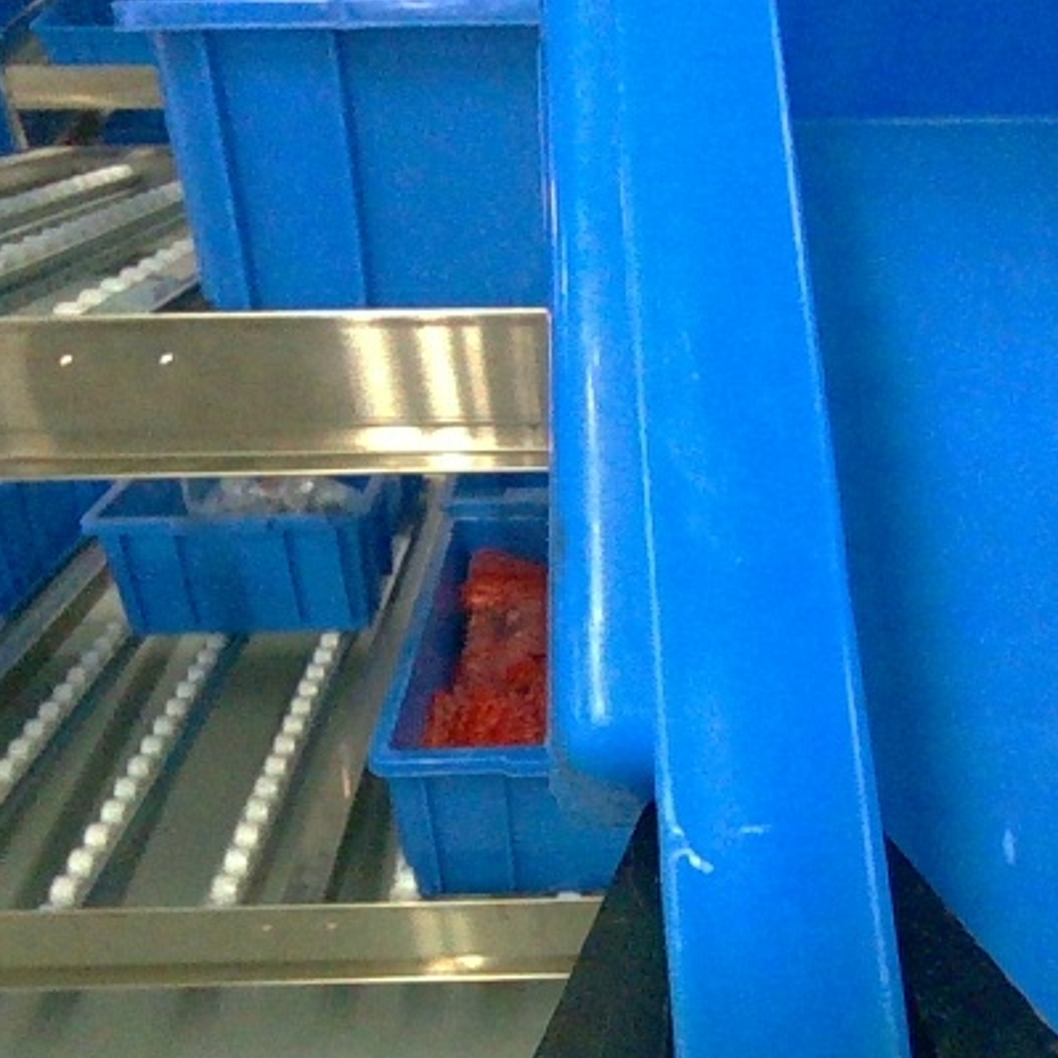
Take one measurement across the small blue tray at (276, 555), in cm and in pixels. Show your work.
True size ≈ 33.7 cm
Edge pixels: (110, 557), (383, 554)
Apparent size = √((383 - 110)² + (557 - 554)²) = 273 px
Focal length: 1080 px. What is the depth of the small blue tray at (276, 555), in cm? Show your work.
Depth = focal length × true size / apparent size = 1080 × 33.7 / 273 = 133.3 cm
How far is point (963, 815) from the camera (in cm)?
22.3
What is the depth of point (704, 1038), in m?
0.066
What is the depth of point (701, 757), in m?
0.073
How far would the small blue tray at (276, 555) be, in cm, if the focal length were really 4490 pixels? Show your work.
Depth = focal length × true size / apparent size = 4490 × 33.7 / 273 = 554.3 cm
